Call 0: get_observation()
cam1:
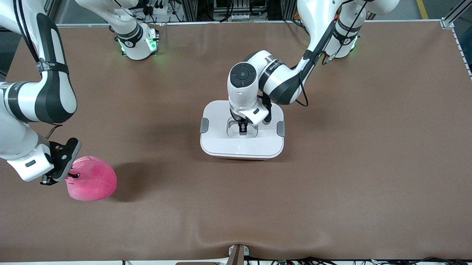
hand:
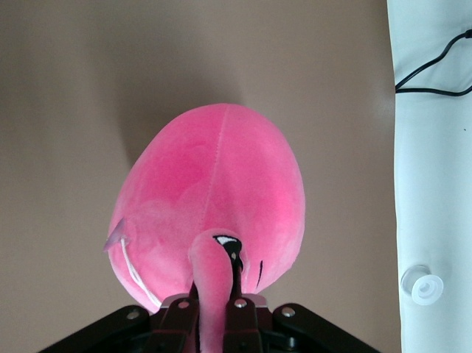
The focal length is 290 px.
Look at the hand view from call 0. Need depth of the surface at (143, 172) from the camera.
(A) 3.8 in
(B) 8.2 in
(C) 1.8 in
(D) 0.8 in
B

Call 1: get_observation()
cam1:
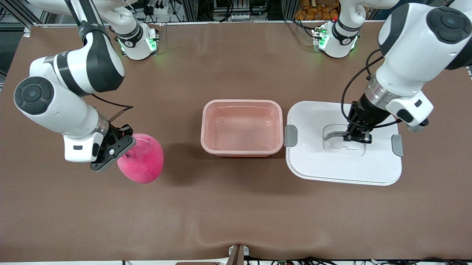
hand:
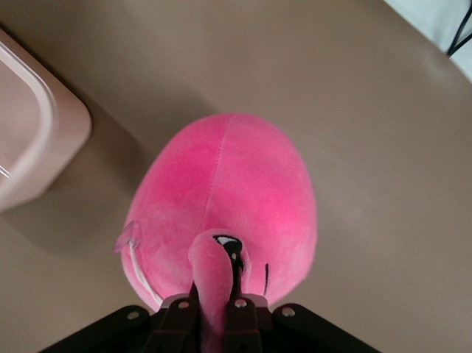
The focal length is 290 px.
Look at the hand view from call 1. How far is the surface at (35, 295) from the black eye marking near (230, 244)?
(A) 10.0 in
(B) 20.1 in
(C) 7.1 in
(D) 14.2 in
B

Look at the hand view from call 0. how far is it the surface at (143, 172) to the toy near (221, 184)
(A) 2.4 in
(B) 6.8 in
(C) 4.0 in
A

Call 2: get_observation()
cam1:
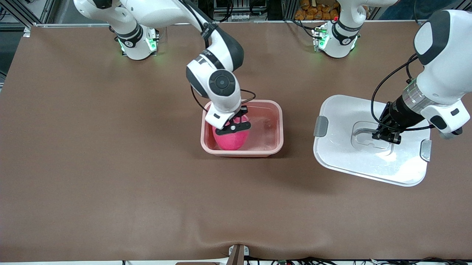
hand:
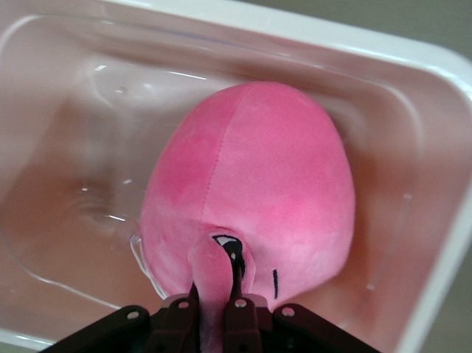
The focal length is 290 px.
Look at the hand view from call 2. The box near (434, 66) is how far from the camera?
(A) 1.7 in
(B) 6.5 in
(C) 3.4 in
B

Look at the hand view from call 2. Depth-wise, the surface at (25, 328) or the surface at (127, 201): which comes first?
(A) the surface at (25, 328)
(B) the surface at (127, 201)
A

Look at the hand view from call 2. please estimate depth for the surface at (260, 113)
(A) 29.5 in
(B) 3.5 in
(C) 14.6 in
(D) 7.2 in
D

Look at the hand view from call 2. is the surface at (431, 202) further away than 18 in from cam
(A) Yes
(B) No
B

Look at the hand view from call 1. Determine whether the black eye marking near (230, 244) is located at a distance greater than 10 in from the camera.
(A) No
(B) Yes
A

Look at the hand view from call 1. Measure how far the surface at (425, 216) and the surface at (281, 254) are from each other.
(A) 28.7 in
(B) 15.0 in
B

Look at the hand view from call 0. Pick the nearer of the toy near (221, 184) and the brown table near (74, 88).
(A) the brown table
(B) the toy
B

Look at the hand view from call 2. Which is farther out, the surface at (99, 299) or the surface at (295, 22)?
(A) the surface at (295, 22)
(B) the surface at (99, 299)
B

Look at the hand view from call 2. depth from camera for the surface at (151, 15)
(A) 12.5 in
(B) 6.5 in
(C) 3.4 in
B

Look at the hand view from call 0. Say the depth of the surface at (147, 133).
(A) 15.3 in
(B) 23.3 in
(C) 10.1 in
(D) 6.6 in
A

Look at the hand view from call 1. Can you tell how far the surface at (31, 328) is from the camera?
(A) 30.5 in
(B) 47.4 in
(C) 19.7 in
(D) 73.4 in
C

